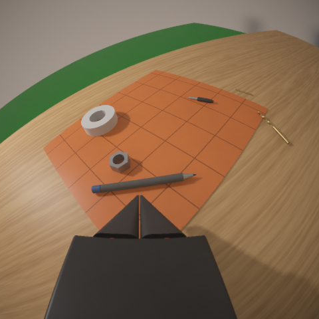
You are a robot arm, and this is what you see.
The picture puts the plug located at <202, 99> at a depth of 11.8in.
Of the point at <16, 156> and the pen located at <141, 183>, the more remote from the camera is the point at <16, 156>.
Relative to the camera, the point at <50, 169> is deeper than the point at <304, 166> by 2.4in.
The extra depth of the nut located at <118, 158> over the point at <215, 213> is 2.3in.
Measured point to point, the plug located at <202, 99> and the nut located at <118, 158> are 7.1in apart.
